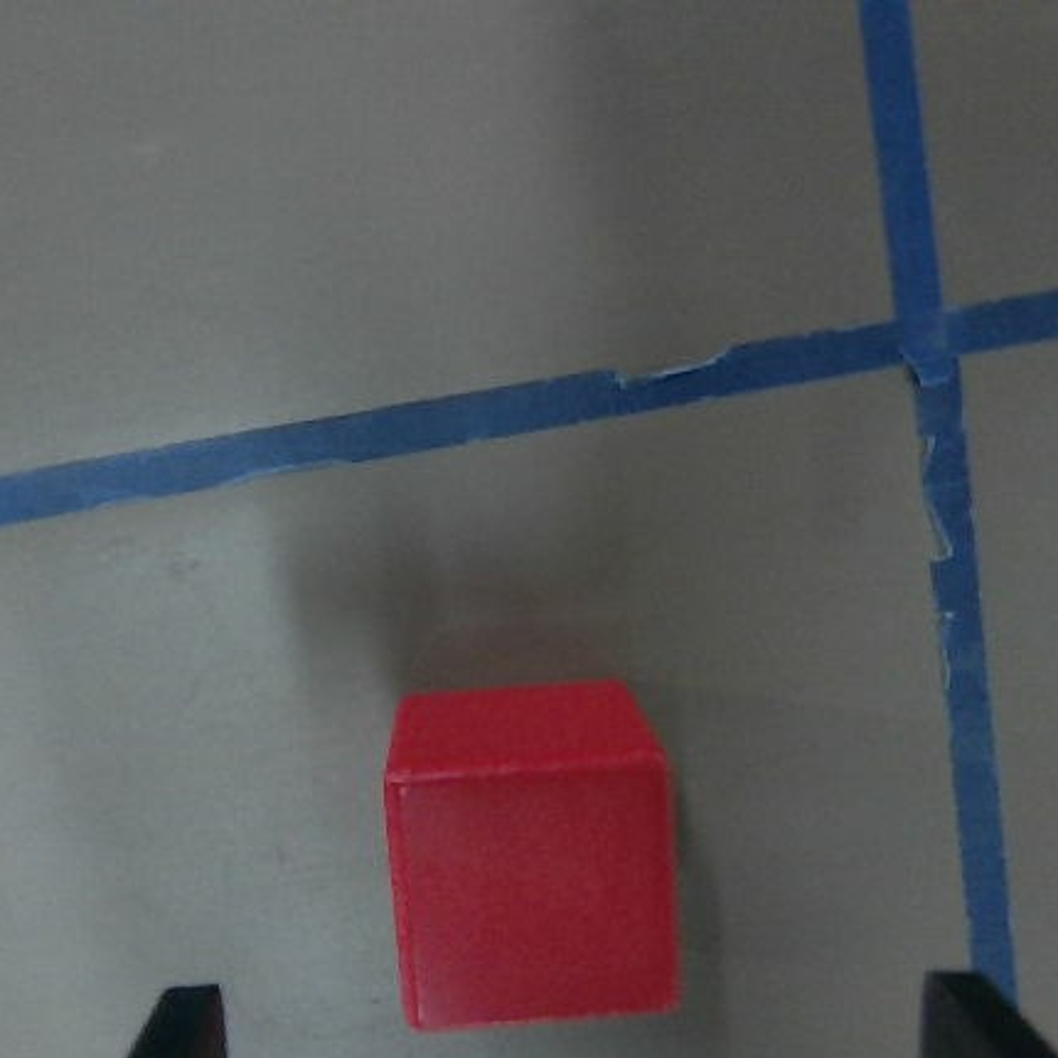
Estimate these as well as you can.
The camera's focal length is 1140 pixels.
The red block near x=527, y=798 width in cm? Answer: 4.0
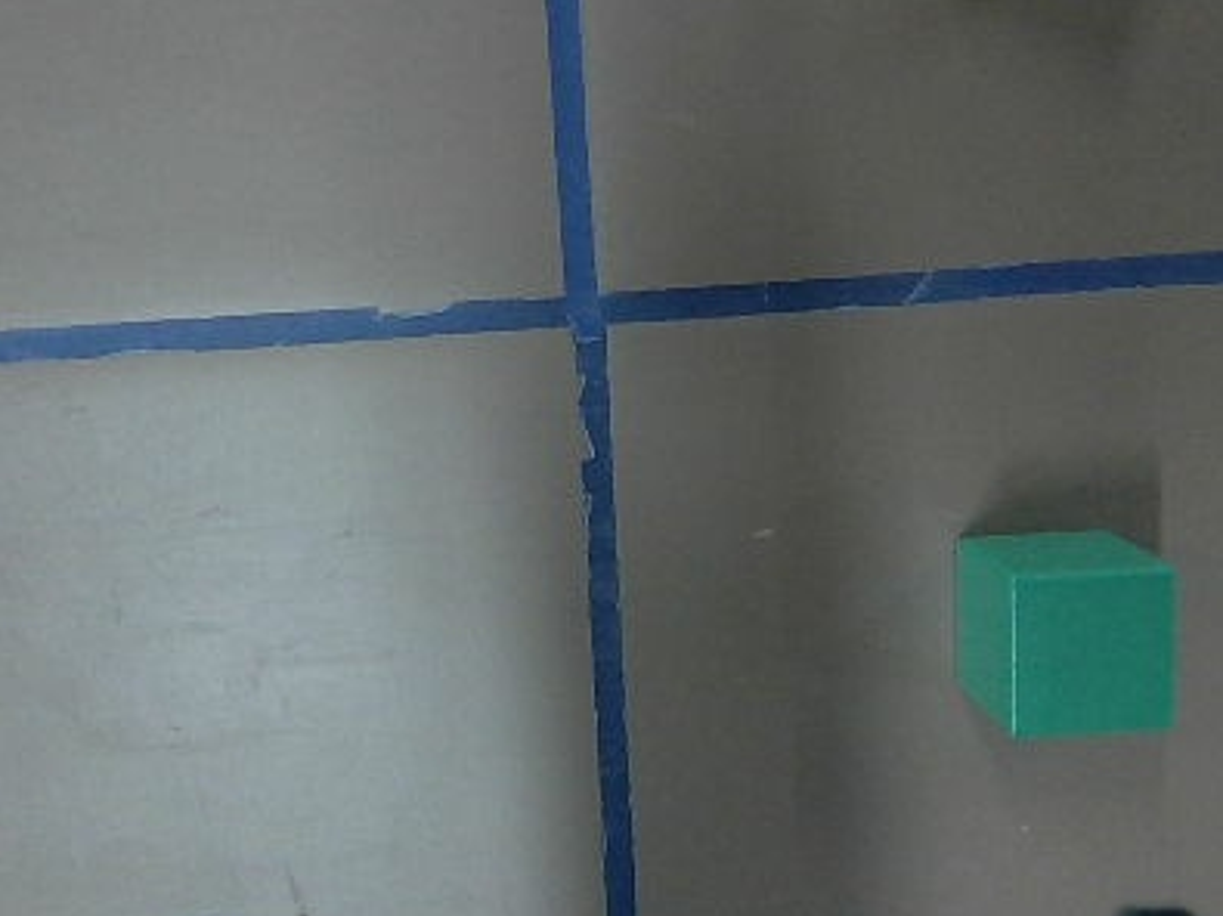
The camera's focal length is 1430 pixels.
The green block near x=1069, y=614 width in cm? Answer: 6.1
